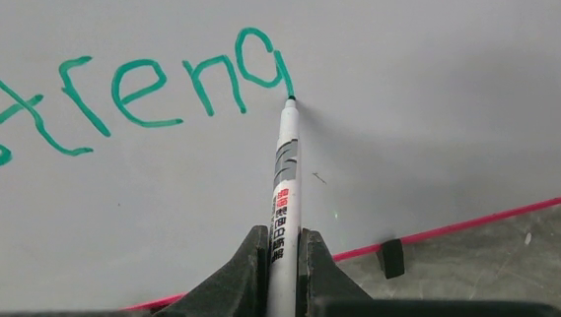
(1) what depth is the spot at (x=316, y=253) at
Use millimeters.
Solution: Approx. 118mm.
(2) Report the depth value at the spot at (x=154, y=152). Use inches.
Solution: Approx. 8.2in.
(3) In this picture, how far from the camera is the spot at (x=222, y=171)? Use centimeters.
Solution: Approx. 21.9cm.
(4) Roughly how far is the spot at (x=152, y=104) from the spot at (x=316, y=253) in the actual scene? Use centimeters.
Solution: Approx. 11.2cm.
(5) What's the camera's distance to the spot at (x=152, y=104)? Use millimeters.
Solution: Approx. 193mm.
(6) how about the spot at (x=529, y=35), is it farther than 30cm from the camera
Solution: No.
